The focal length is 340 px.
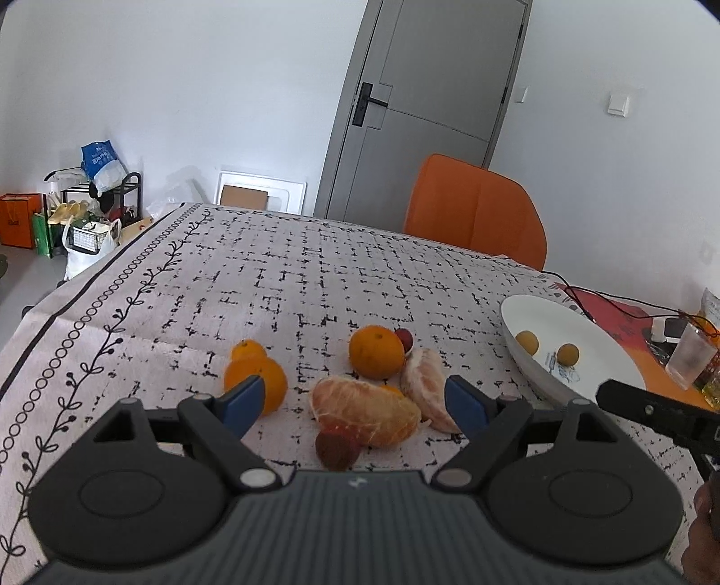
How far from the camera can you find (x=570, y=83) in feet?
3.295

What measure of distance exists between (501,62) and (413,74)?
0.536 metres

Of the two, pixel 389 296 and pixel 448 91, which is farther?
pixel 448 91

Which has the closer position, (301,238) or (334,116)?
(301,238)

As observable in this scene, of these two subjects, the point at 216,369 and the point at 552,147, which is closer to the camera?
the point at 216,369

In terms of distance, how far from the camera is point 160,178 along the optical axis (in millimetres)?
1497

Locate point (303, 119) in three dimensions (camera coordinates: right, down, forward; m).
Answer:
(-0.268, -0.895, 1.473)

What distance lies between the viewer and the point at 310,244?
0.443 metres

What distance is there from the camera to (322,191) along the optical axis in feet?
5.469

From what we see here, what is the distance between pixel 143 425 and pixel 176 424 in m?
0.014

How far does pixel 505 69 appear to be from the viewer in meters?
1.392

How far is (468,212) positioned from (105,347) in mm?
856

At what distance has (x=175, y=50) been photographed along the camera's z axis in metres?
1.141

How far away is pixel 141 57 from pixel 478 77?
179.5 cm

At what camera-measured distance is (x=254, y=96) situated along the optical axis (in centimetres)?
137.1

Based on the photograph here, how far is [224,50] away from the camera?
120.7 centimetres

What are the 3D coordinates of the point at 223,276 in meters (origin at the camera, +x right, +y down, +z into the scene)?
(-0.136, -0.025, 0.319)

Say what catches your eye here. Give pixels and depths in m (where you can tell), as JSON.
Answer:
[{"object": "plastic cup", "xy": [689, 362]}, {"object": "white plate", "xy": [599, 356], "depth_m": 0.336}, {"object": "red fruit", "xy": [336, 448], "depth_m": 0.170}, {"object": "orange chair", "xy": [475, 209], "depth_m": 0.859}, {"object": "rack", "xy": [139, 196], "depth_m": 1.500}]
